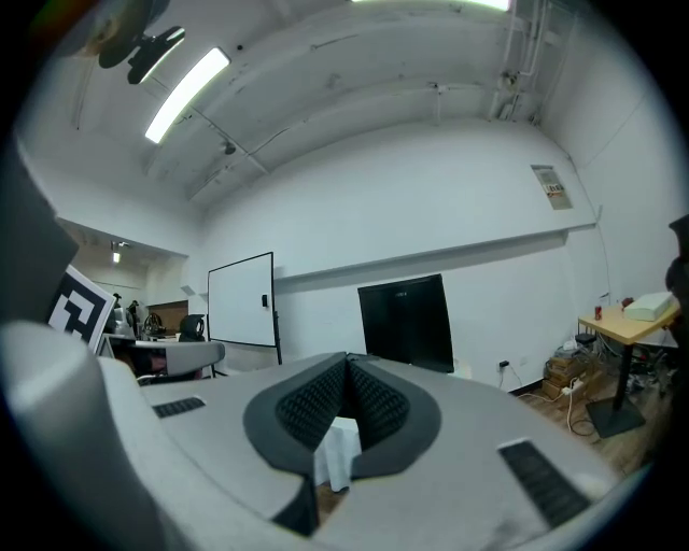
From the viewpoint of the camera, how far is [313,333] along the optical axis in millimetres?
1548

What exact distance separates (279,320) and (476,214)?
2.197m

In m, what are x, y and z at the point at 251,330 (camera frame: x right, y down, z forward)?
(-0.928, 0.580, 1.425)

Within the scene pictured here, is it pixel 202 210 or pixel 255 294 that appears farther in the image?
pixel 202 210

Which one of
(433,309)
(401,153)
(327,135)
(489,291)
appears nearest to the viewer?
(433,309)

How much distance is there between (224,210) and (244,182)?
1.917 ft

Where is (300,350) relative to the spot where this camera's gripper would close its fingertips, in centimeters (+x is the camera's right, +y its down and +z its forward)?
(-45.3, 76.0, 145.8)

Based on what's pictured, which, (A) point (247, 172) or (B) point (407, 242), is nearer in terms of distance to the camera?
(B) point (407, 242)

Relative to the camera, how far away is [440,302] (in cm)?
67.1

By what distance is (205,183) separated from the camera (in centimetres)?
189.1

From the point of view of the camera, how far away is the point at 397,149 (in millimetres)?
1408

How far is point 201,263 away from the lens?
2208 millimetres

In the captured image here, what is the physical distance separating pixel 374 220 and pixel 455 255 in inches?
30.99

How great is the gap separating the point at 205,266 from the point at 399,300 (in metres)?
2.914

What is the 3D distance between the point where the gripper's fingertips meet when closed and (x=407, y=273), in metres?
1.368

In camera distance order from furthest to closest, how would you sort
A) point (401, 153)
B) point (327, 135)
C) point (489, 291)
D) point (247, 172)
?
1. point (247, 172)
2. point (327, 135)
3. point (401, 153)
4. point (489, 291)

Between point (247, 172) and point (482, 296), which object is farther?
point (247, 172)

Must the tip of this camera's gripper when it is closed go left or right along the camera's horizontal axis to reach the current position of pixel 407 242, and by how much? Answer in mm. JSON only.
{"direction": "right", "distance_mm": 518}

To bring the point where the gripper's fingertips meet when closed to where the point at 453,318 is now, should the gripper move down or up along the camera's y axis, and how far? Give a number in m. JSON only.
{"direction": "down", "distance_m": 0.327}

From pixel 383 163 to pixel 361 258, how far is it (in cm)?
102.8

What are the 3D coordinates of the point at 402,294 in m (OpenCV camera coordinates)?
(0.268, 0.102, 0.731)

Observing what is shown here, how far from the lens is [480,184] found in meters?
1.110

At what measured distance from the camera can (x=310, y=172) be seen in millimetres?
1700

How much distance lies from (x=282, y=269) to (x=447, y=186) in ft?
5.811

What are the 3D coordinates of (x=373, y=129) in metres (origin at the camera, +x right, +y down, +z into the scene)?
(0.334, -1.702, 1.538)

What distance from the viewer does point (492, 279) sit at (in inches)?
43.70

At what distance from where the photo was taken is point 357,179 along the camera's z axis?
58.61 inches
